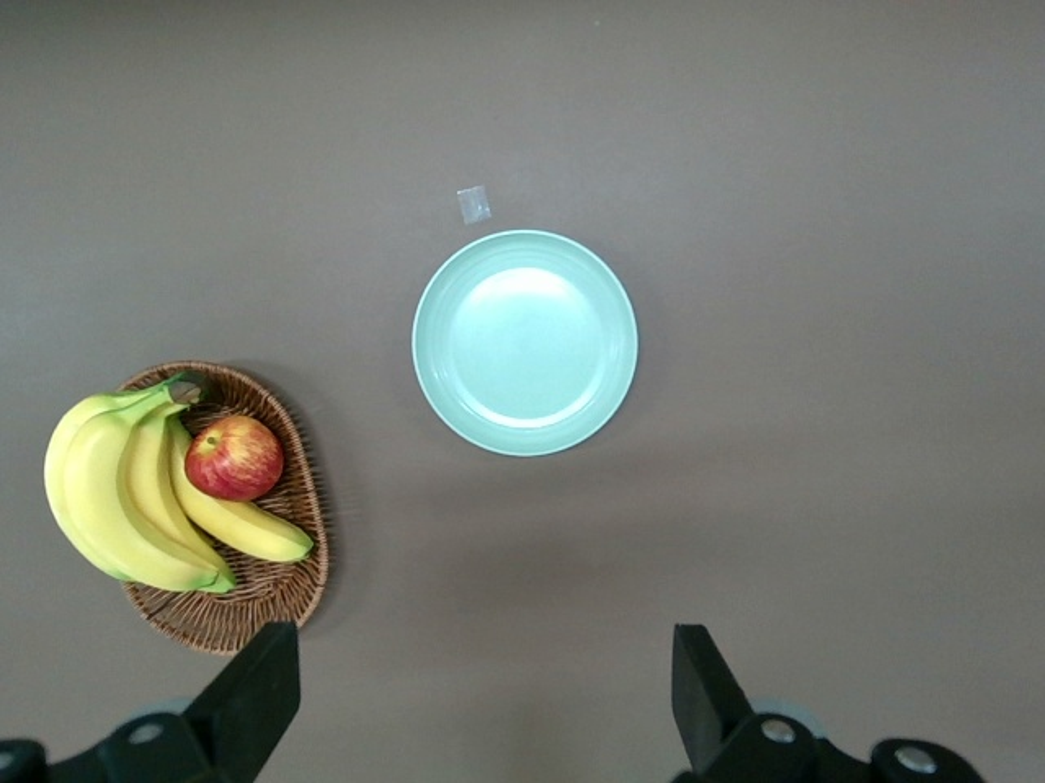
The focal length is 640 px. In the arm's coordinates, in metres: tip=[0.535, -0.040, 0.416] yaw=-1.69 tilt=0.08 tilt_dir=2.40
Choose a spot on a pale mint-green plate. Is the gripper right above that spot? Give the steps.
Pale mint-green plate: at (524, 322)
Where the gripper would land: (538, 397)
Offset right in the image ~ -0.011 m
Offset up in the image ~ 0.067 m
Image right, in the arm's axes = (cos(yaw), sin(yaw)) = (cos(-1.69), sin(-1.69)) = (-0.119, -0.993)
Image up, in the arm's axes = (-sin(yaw), cos(yaw)) = (0.993, -0.119)
Move = offset right * image right + offset up * image up = -0.011 * (-0.119, -0.993) + 0.067 * (0.993, -0.119) = (0.068, 0.003) m
New position = tip + move = (0.535, -0.040) + (0.068, 0.003) = (0.603, -0.037) m
Length of the move = sqrt(0.068**2 + 0.003**2) = 0.068 m
Lined up (within 0.02 m)? 0.068 >= 0.02, so no
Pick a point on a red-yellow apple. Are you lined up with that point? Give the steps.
Red-yellow apple: at (234, 460)
Where the gripper would land: (538, 397)
Offset right in the image ~ -0.252 m
Offset up in the image ~ -0.042 m
Image right, in the arm's axes = (cos(yaw), sin(yaw)) = (cos(-1.69), sin(-1.69)) = (-0.119, -0.993)
Image up, in the arm's axes = (-sin(yaw), cos(yaw)) = (0.993, -0.119)
Move = offset right * image right + offset up * image up = -0.252 * (-0.119, -0.993) + (-0.042) * (0.993, -0.119) = (-0.012, 0.255) m
New position = tip + move = (0.535, -0.040) + (-0.012, 0.255) = (0.523, 0.215) m
Length of the move = sqrt((-0.012)**2 + 0.255**2) = 0.255 m
Lined up (within 0.02 m)? 0.255 >= 0.02, so no
